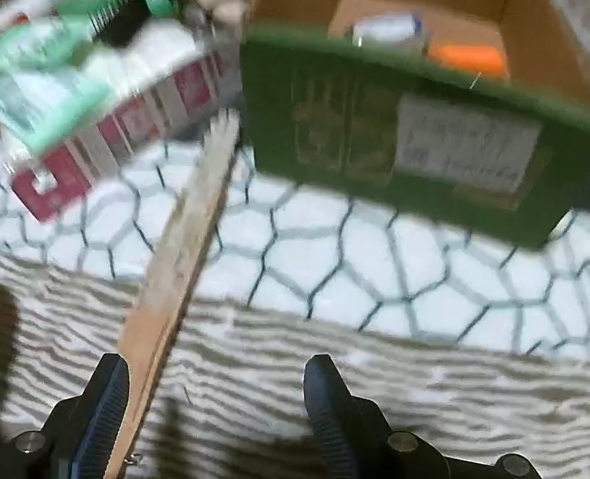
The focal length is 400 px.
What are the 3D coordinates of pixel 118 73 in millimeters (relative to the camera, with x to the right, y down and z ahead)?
(-116, -118, 245)

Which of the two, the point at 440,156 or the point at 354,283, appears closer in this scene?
the point at 440,156

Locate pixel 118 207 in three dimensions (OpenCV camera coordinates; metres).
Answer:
(-0.097, -0.019, 0.209)

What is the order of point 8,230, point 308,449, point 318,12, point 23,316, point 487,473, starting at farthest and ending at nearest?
point 318,12 > point 8,230 > point 23,316 > point 308,449 > point 487,473

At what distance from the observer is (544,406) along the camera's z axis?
153 mm

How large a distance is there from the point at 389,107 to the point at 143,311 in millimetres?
135

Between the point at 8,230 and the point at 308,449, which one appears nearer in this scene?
the point at 308,449

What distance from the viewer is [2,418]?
0.144 m

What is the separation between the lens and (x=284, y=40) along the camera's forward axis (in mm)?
141

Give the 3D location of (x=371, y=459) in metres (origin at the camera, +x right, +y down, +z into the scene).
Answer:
(0.018, 0.046, 0.076)

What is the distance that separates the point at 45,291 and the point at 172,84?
0.138 m

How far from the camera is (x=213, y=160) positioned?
212mm

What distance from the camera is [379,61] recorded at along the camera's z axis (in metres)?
0.136

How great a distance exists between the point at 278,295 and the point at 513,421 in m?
0.126

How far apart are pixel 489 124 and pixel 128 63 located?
0.235m

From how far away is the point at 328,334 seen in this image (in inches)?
6.80

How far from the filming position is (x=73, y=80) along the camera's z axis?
23.4 centimetres

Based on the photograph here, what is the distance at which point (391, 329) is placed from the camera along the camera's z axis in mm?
174

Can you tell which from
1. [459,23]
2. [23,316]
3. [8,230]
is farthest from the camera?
[459,23]

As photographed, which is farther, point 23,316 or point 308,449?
point 23,316

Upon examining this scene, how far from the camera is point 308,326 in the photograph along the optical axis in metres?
0.174

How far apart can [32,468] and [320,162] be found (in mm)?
170

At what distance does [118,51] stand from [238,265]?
19.9 cm
